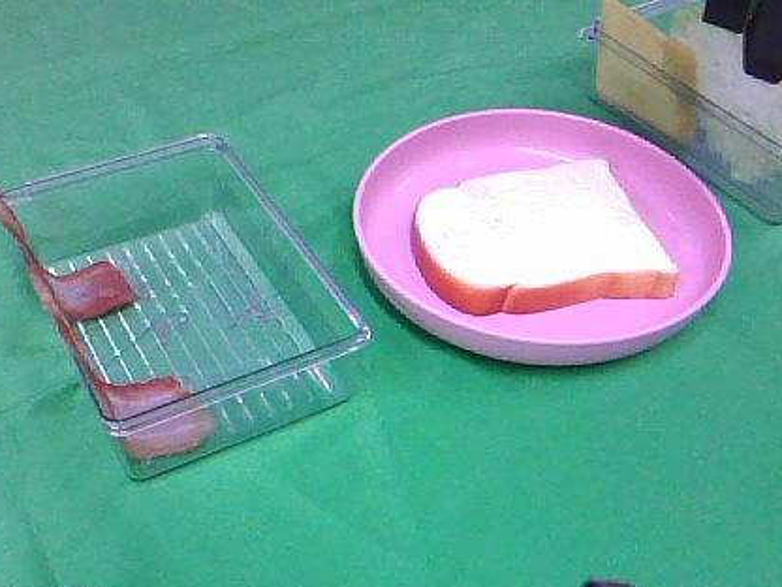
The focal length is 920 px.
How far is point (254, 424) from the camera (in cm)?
45.4
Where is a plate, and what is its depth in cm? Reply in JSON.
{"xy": [461, 147], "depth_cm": 59.1}
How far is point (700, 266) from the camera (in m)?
0.519
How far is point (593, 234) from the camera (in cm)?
52.4
